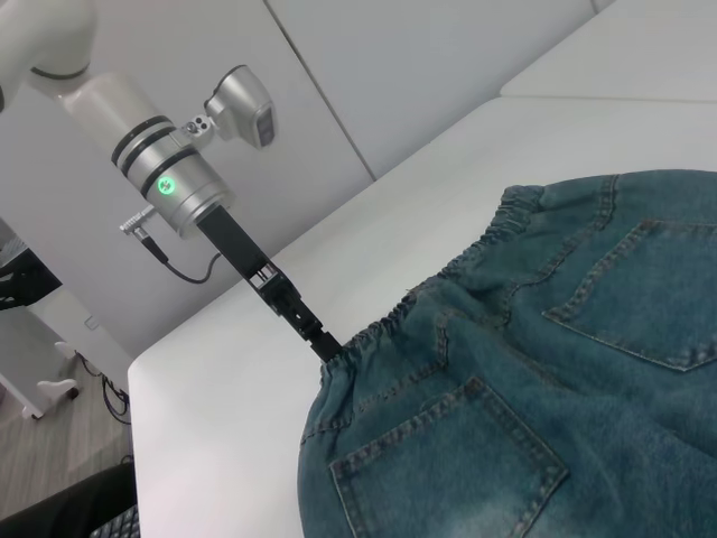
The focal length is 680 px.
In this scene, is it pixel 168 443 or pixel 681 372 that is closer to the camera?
pixel 681 372

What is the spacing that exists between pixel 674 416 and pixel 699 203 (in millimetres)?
184

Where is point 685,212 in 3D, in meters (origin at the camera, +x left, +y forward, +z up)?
(-0.217, 0.466, 0.040)

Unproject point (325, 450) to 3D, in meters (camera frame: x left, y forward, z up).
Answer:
(0.027, 0.461, -0.122)

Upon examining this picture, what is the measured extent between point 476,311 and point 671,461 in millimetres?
213

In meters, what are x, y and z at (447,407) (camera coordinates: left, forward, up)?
(-0.053, 0.437, -0.088)

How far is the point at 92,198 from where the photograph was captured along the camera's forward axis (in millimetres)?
821

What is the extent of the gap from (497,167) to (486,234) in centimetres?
18.2

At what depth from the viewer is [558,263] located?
50.2 cm

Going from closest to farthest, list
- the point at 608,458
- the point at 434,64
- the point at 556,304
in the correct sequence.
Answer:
the point at 608,458, the point at 556,304, the point at 434,64

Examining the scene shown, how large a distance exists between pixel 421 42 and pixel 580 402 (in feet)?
2.138

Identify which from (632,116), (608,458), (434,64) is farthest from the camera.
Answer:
(434,64)

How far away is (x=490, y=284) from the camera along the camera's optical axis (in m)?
0.521

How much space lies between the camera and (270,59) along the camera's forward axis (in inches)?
32.86

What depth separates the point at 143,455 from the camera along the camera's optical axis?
2.115ft

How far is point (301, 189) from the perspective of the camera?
3.026ft

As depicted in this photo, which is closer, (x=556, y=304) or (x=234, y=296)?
(x=556, y=304)

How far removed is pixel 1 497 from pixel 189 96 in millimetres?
2203

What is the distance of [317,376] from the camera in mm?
585

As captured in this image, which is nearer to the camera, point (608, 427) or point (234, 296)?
point (608, 427)

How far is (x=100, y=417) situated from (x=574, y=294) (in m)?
2.406

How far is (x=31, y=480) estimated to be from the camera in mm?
2408

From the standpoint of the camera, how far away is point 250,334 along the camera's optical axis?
73.8 centimetres
